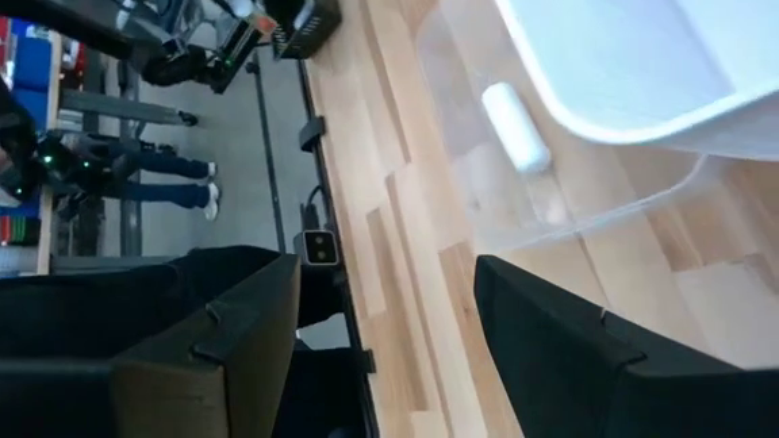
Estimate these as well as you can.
[INFO] fingertip distance (the white cylinder at pixel [528, 152]) (cm): 25.8
